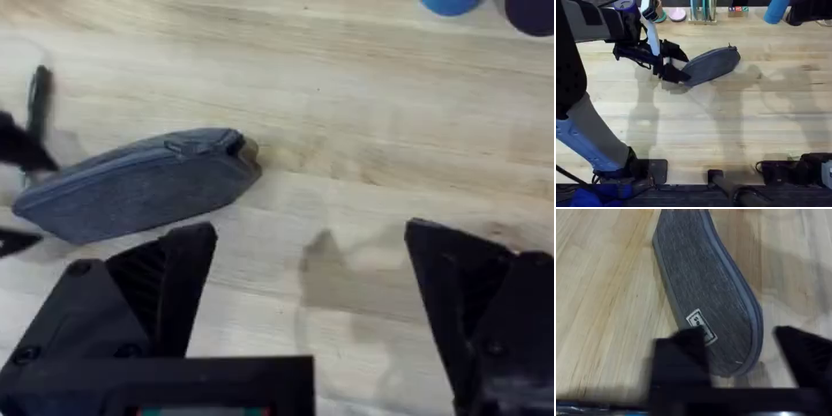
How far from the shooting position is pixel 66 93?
52.1 centimetres

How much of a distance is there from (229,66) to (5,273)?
35.0 centimetres

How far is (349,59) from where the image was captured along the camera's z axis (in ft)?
1.535

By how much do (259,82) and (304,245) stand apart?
19.2 cm

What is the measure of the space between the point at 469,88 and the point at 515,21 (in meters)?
0.087

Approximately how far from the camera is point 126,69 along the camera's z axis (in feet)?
1.680

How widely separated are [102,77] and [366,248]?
1.203ft

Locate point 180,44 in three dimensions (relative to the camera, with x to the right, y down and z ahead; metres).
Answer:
(-0.113, -0.193, 0.504)

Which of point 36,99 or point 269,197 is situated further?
point 36,99

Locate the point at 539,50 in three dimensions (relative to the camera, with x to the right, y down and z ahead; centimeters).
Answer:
(28.4, -17.1, 43.4)

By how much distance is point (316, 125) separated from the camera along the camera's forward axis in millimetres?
466

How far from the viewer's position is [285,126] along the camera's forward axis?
472 millimetres

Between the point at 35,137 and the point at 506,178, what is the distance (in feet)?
1.754

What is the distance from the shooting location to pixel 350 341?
1.426ft

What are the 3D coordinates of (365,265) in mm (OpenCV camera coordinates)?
(93, 60, 440)

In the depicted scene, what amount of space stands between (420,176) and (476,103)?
10.0 cm

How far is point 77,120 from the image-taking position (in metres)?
0.515

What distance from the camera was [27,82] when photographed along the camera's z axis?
532 mm

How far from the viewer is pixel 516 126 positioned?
430 millimetres

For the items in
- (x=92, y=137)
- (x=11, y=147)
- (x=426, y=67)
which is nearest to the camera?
(x=11, y=147)

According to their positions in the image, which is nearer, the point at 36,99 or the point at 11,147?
the point at 11,147

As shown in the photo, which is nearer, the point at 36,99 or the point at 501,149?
the point at 501,149

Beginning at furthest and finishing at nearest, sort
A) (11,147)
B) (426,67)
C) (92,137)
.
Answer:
1. (92,137)
2. (426,67)
3. (11,147)
